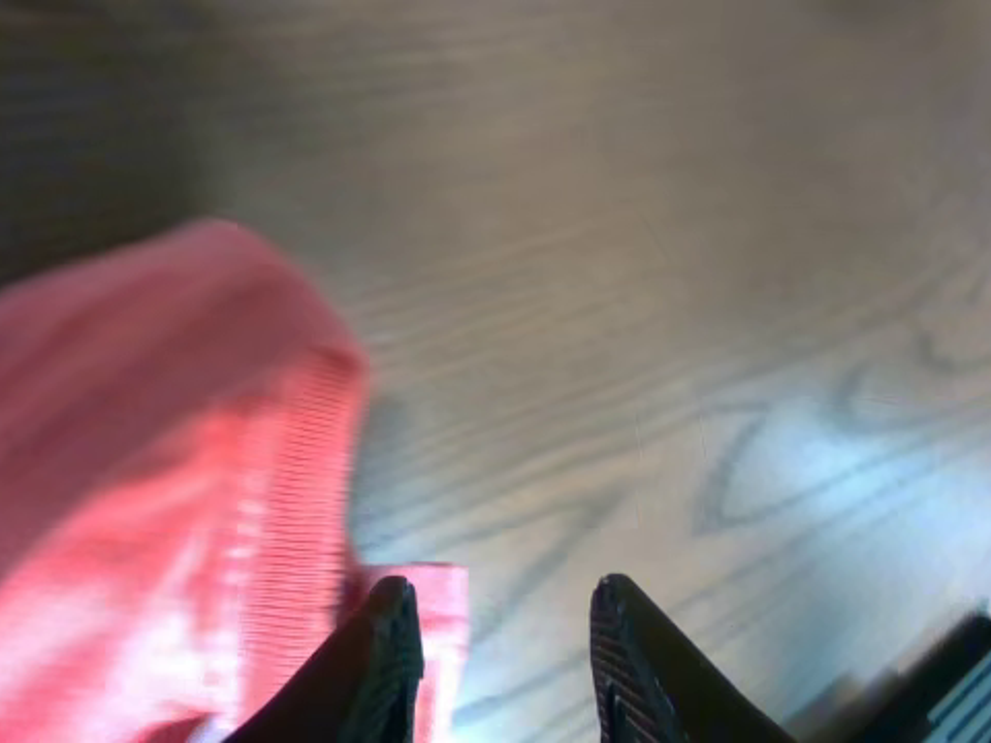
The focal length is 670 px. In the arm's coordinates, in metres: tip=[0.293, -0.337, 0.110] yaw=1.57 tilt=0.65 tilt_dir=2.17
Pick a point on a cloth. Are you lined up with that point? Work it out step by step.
Cloth: at (77, 395)
Going straight down, the gripper lands at: (288, 450)
Offset right in the picture ~ -0.050 m
Offset up in the picture ~ 0.028 m
Picture right, in the arm's axes = (cos(yaw), sin(yaw)) = (cos(1.57), sin(1.57)) = (0.001, 1.000)
Picture up, in the arm's axes = (-sin(yaw), cos(yaw)) = (-1.000, 0.001)
Move = offset right * picture right + offset up * picture up = -0.050 * (0.001, 1.000) + 0.028 * (-1.000, 0.001) = (-0.028, -0.050) m
Target = tip + move = (0.293, -0.337) + (-0.028, -0.050) = (0.265, -0.387) m
Distance to move = sqrt((-0.028)**2 + (-0.050)**2) = 0.057 m
Lined up (within 0.02 m)? 0.057 >= 0.02, so no
